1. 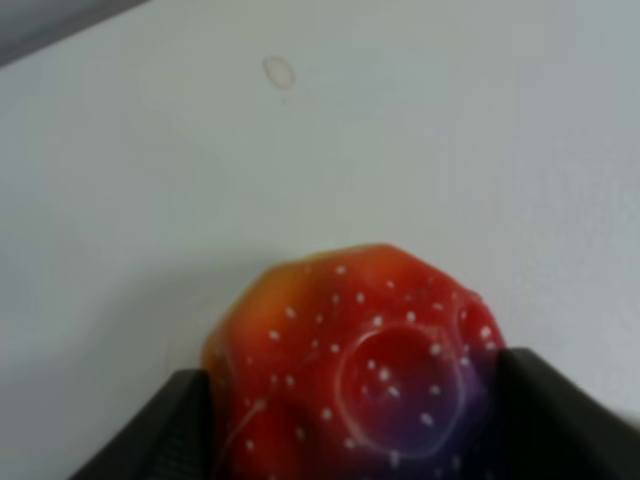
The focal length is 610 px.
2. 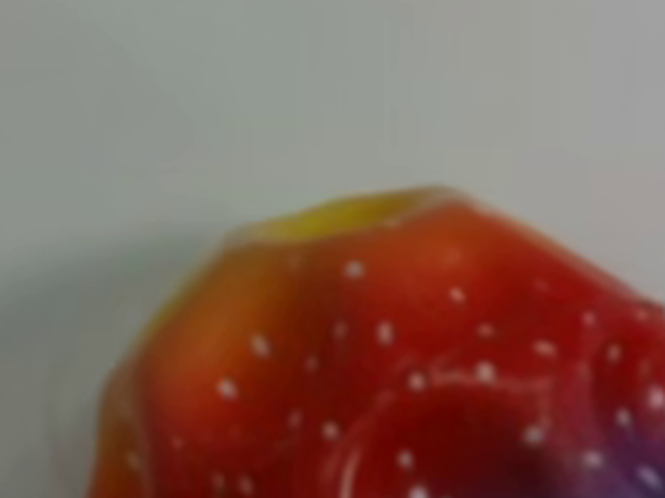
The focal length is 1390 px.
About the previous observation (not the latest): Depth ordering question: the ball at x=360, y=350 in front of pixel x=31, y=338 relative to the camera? Yes
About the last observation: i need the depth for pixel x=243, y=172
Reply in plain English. Looks like 7.6 in.
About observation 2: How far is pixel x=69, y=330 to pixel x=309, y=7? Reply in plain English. My estimate is 2.3 in.
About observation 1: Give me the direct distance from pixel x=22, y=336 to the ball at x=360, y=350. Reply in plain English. My estimate is 3.7 in.
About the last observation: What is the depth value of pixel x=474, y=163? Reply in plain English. 7.7 in, roughly.
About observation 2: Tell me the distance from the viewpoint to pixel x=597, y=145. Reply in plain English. Roughly 7.7 in from the viewpoint.
